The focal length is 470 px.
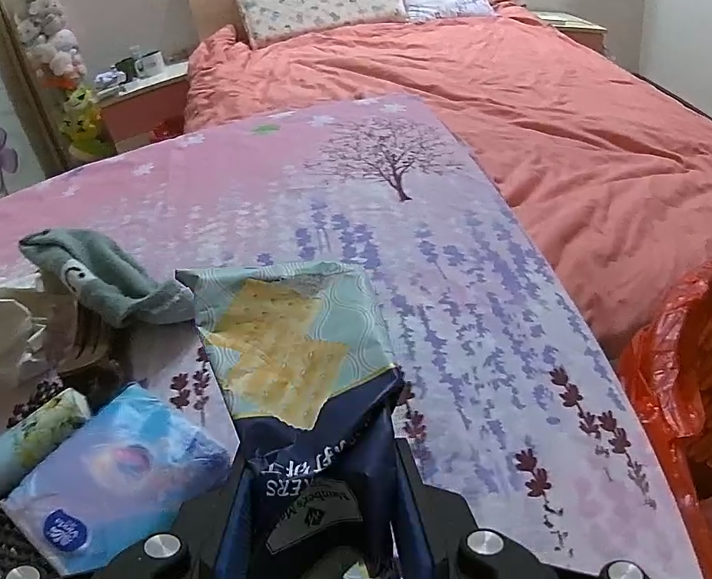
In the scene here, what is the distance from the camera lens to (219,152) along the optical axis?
372 millimetres

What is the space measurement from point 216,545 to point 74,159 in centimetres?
236.6

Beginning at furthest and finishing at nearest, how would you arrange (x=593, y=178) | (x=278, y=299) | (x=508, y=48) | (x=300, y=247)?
(x=508, y=48)
(x=593, y=178)
(x=300, y=247)
(x=278, y=299)

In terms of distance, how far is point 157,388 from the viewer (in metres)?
0.196

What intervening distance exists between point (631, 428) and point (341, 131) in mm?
305

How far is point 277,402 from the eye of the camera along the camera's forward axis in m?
0.110

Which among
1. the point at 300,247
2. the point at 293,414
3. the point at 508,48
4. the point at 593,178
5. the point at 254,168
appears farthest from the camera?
the point at 508,48

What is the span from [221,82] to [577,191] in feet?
3.661

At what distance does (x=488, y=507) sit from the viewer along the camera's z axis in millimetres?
146

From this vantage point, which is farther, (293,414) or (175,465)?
(175,465)

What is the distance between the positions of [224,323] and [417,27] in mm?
1899

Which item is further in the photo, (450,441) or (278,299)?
(450,441)

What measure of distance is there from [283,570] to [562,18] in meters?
2.675

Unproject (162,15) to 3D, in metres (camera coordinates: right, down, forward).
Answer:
(-0.837, -1.261, 1.758)

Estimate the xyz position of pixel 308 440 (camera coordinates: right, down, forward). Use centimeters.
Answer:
(-1.0, 3.4, 10.2)

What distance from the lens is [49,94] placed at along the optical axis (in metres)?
1.732

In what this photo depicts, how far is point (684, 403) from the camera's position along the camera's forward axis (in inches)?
6.77

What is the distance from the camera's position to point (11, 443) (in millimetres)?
149

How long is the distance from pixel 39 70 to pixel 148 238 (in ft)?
6.750

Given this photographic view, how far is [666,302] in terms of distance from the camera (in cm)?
22.2

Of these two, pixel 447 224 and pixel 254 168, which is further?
pixel 254 168

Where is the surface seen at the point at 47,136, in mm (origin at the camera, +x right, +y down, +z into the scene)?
(-1506, -805, 1911)

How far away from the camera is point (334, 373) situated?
0.382 feet
